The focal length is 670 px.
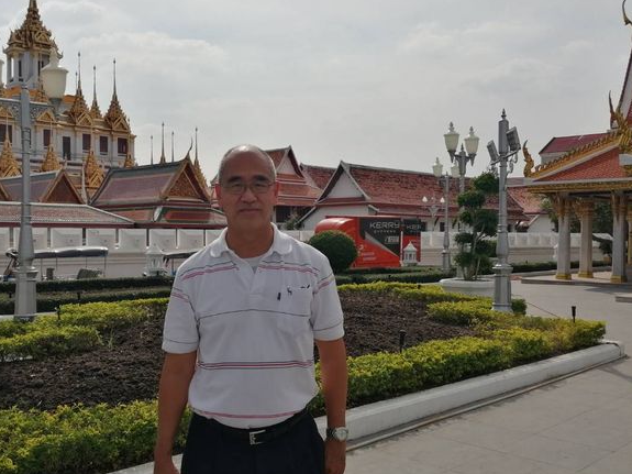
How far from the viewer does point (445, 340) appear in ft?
29.0

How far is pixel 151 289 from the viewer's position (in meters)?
15.2

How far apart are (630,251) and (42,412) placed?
2569 centimetres

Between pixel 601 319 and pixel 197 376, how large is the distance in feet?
46.0

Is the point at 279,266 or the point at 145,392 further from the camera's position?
the point at 145,392

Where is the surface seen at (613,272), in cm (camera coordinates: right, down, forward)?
(1080, 129, 2499)

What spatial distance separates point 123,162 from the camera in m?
65.5

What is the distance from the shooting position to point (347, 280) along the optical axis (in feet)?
64.0

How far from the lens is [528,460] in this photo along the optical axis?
5466 millimetres

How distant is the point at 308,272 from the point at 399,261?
27.2 meters

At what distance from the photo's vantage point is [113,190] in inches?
1353

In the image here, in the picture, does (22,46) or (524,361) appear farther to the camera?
(22,46)

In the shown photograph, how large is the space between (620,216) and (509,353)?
17.8 metres

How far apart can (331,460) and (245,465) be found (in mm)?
411

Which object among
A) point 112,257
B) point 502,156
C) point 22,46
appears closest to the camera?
point 502,156

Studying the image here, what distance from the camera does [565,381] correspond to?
335 inches

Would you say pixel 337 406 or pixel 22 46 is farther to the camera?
pixel 22 46

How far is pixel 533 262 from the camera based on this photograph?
35.1m

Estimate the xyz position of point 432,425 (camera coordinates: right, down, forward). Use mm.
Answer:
(1119, 1813, 6483)

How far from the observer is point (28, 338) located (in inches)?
298

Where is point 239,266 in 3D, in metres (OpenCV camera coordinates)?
(-0.28, 0.11, 2.46)

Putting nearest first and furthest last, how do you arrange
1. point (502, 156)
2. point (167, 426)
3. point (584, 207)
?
point (167, 426) < point (502, 156) < point (584, 207)

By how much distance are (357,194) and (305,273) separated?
36454 mm
